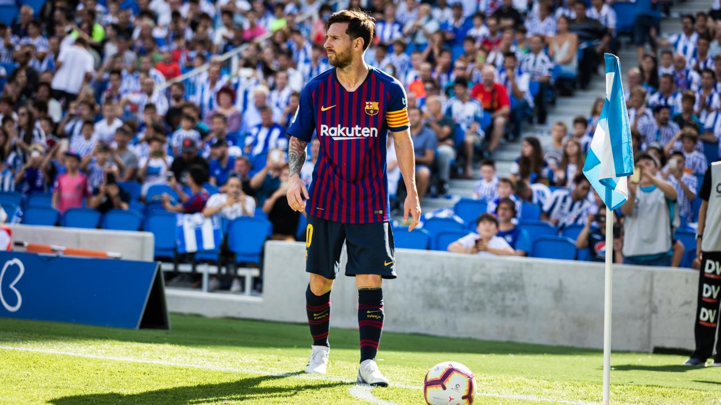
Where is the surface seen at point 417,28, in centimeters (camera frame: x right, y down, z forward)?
(121, -371, 1802)

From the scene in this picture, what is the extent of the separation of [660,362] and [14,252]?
6356 millimetres

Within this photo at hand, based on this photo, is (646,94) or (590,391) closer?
(590,391)

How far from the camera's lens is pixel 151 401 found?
4.62 metres

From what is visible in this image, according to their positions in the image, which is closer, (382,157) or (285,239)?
(382,157)

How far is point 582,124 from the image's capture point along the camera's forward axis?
13.4 meters

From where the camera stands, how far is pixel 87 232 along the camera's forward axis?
11391 millimetres

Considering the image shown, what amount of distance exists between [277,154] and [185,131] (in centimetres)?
278

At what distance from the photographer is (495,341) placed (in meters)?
9.74

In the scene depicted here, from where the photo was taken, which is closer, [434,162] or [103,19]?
[434,162]

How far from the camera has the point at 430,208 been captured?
45.2ft

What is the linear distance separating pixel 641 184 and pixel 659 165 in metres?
1.42

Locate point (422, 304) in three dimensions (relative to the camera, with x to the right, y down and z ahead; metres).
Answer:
(0.74, 1.22, 10.18)

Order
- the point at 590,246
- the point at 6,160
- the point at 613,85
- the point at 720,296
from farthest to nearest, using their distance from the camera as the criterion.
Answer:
the point at 6,160
the point at 590,246
the point at 720,296
the point at 613,85

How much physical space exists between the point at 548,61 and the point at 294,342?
9302 mm

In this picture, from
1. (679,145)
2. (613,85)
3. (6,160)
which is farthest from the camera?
(6,160)

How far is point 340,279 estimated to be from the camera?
10.6 m

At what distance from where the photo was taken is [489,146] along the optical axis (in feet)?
49.7

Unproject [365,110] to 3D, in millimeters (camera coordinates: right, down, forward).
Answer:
(31, -604, 5543)

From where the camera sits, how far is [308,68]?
58.9ft

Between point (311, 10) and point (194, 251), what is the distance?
1001 cm

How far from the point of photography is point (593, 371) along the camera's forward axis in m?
7.05

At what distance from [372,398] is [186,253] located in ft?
26.4
